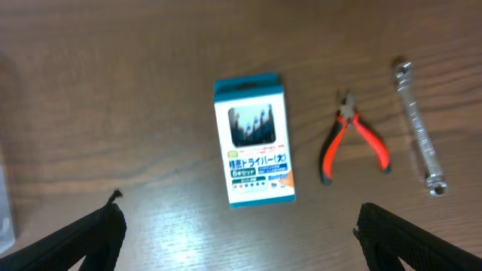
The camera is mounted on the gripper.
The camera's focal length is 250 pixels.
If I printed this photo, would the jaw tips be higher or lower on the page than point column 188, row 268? higher
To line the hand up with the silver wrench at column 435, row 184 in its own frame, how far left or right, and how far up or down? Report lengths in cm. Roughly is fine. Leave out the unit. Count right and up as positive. 23, -10
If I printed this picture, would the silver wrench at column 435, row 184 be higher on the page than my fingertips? yes
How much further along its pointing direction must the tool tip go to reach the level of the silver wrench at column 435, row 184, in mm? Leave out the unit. 166
